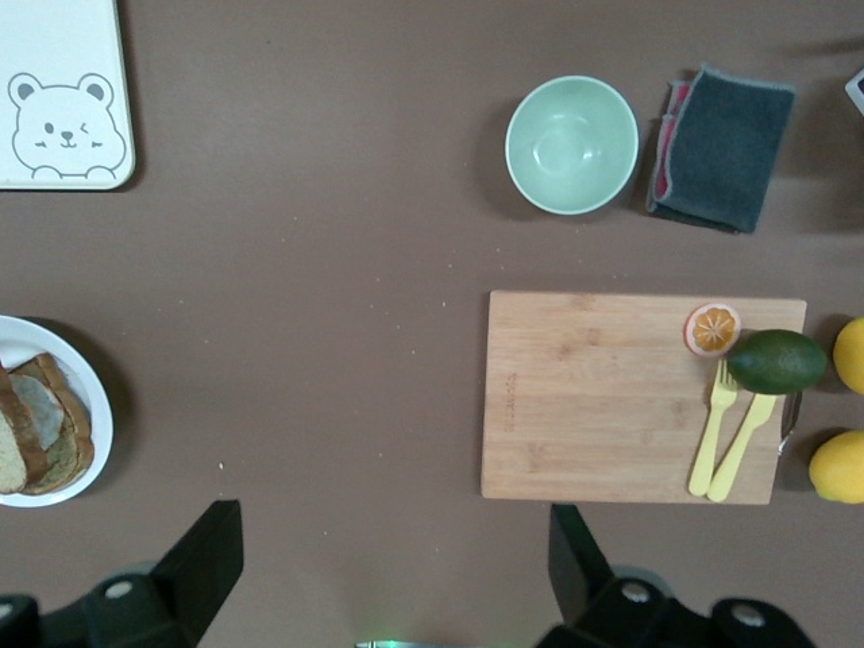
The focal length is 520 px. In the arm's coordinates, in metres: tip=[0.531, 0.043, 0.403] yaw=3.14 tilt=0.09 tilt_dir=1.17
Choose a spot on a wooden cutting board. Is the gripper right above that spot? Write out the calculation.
Wooden cutting board: at (598, 390)
Spot straight below the gripper: (433, 308)
Offset right in the picture ≈ 0.176 m
Offset up in the picture ≈ -0.091 m
Picture right, in the arm's axes = (cos(yaw), sin(yaw)) = (cos(3.14), sin(3.14)) = (-1.000, 0.002)
Picture up, in the arm's axes = (-sin(yaw), cos(yaw)) = (-0.002, -1.000)
Move = offset right × picture right + offset up × picture up = 0.176 × (-1.000, 0.002) + (-0.091) × (-0.002, -1.000) = (-0.176, 0.091) m
Target = tip + move = (0.531, 0.043) + (-0.176, 0.091) = (0.355, 0.134) m
Length of the move = √((-0.176)² + 0.091²) = 0.198 m
Lined up (within 0.02 m)? 0.198 ≥ 0.02, so no
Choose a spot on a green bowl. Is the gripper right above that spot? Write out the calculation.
Green bowl: at (571, 147)
Spot straight below the gripper: (433, 308)
Offset right in the picture ≈ 0.137 m
Offset up in the picture ≈ 0.160 m
Picture right, in the arm's axes = (cos(yaw), sin(yaw)) = (cos(3.14), sin(3.14)) = (-1.000, 0.002)
Picture up, in the arm's axes = (-sin(yaw), cos(yaw)) = (-0.002, -1.000)
Move = offset right × picture right + offset up × picture up = 0.137 × (-1.000, 0.002) + 0.160 × (-0.002, -1.000) = (-0.137, -0.160) m
Target = tip + move = (0.531, 0.043) + (-0.137, -0.160) = (0.394, -0.117) m
Length of the move = √((-0.137)² + (-0.160)²) = 0.211 m
Lined up (within 0.02 m)? 0.211 ≥ 0.02, so no
